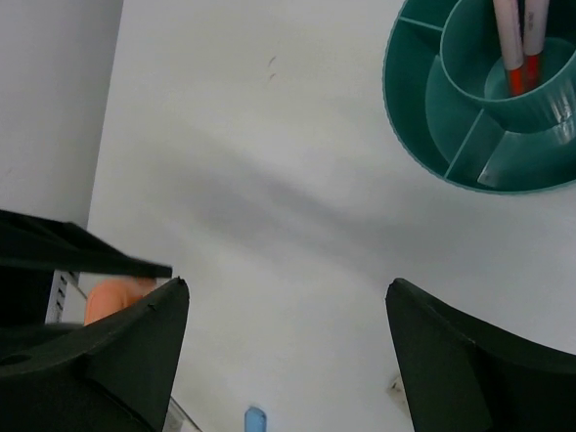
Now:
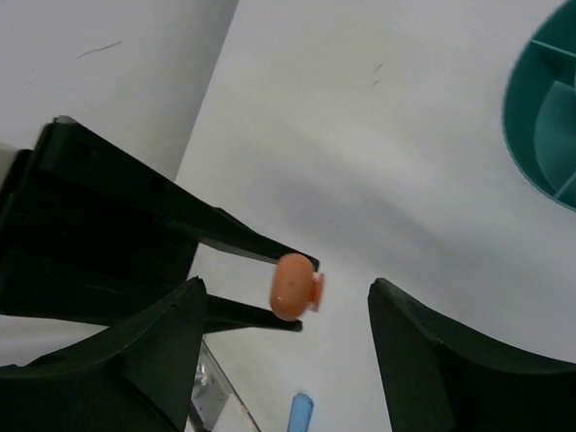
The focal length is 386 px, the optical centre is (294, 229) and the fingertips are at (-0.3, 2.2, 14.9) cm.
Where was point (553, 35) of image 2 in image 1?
[418, 10]
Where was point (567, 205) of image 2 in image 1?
[456, 183]
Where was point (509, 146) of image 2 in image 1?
[396, 129]
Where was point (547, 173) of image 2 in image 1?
[441, 146]
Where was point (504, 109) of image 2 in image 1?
[384, 91]
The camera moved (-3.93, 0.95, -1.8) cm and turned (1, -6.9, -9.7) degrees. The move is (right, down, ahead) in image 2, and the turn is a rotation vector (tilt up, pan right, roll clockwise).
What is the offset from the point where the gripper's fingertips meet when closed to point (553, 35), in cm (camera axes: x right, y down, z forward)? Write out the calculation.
Match in image 1: (418, 10)
Lens distortion: small
Corrected for the turn = (418, 10) rotated by (-1, 6.9, 9.7) degrees = (507, 36)
Parallax in x = 507 - 553 = -46 px
Pixels from centre = 507 - 294 = 213 px
Depth = (focal length · move right - pixels from centre · move ahead) / parallax = (386 · (-3.93) - 213 · (-1.8)) / (-46) = (-1516.98 - (-383.4)) / (-46) = -1133.58 / (-46) = 24.6 cm
Right of the camera ≈ 16.8 cm
Down from the camera ≈ -12.5 cm
Offset = (right, down, depth) - fingertips = (16.8, -12.5, 24.6) - (-0.3, 2.2, 14.9) = (17.1, -14.7, 9.7) cm
Between the fingers? no
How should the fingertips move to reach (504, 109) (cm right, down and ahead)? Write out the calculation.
Match in image 1: (384, 91)
Lens distortion: small
Corrected for the turn = (384, 91) rotated by (-1, 6.9, 9.7) degrees = (456, 115)
Parallax in x = 456 - 504 = -48 px
Pixels from centre = 456 - 294 = 162 px
Depth = (focal length · move right - pixels from centre · move ahead) / parallax = (386 · (-3.93) - 162 · (-1.8)) / (-48) = (-1516.98 - (-291.6)) / (-48) = -1225.38 / (-48) = 25.5 cm
Right of the camera ≈ 14.0 cm
Down from the camera ≈ -8.0 cm
Offset = (right, down, depth) - fingertips = (14.0, -8.0, 25.5) - (-0.3, 2.2, 14.9) = (14.3, -10.2, 10.6) cm
Between the fingers? no
